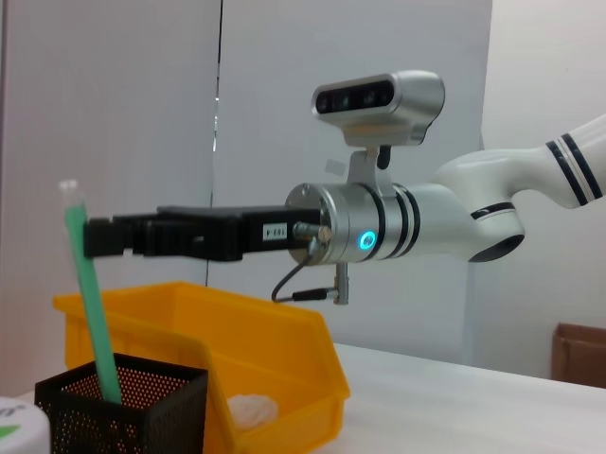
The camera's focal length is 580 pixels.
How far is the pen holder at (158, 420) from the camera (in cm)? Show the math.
True span ≈ 9.5 cm
Edge pixels: (36, 403), (204, 403)
Span in the image = 204 − 36 = 168 px
Distance = focal length × true span ÷ span in the image = 580 × 9.5 ÷ 168 = 32.8 cm
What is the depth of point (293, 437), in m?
0.43
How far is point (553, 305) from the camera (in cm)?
228.4
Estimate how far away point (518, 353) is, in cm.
232.9
